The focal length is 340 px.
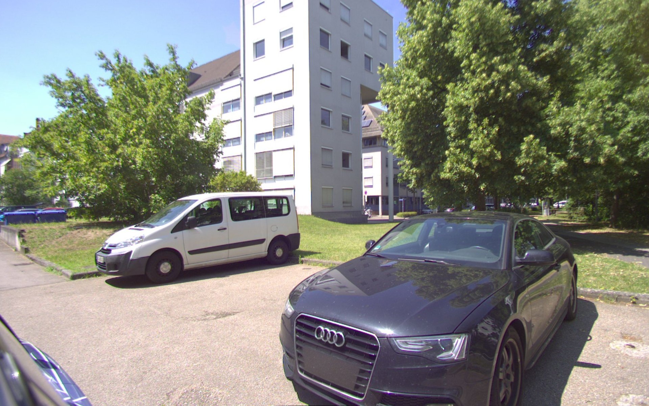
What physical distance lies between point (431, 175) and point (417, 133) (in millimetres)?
1561

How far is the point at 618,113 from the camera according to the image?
36.8 feet

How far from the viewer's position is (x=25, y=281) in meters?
7.33

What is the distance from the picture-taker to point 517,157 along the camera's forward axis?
33.9 feet

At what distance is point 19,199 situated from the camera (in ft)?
162

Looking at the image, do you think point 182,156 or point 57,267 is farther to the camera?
point 182,156

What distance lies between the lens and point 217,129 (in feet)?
47.9

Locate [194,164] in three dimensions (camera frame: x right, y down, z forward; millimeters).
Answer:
(-5651, -1647, 15191)

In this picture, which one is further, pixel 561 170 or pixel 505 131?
pixel 505 131

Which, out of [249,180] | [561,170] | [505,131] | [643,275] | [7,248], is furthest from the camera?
[249,180]

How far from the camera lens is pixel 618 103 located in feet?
37.6

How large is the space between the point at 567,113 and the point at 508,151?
173 centimetres

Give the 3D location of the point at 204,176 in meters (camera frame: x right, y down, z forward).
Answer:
(-5.08, -1.10, 14.93)

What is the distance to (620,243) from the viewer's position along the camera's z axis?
11673 mm

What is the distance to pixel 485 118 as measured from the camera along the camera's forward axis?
10.4m

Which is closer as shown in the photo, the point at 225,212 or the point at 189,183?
the point at 225,212

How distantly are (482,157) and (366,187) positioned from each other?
43.4m

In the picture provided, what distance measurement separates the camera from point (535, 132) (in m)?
10.2

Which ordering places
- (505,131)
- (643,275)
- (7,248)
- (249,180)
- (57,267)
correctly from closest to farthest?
(643,275)
(57,267)
(505,131)
(7,248)
(249,180)

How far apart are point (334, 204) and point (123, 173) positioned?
16087mm

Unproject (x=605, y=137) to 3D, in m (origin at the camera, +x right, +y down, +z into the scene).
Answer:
(7.55, -1.66, 8.92)

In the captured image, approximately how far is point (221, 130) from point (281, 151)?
986cm

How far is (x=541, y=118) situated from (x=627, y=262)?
469cm
